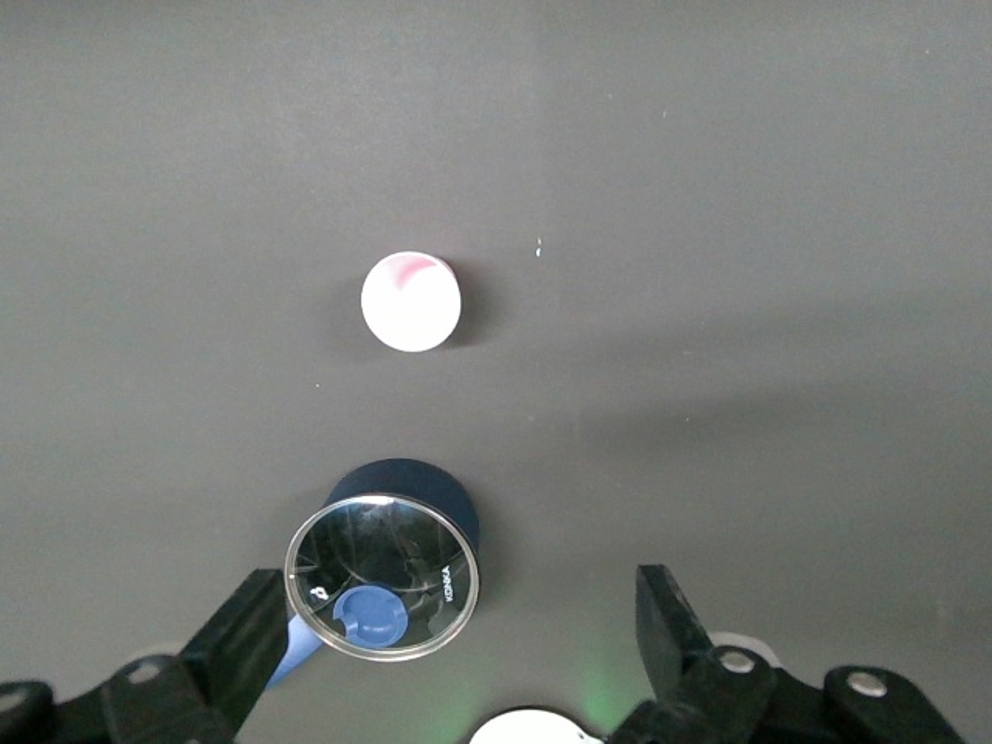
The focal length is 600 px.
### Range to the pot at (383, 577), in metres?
I'd say 0.511m.

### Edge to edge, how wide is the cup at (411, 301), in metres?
0.075m

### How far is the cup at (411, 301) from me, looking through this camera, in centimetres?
That's 46.8cm.

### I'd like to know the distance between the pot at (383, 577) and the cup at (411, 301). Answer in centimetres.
My estimate is 23.6cm.

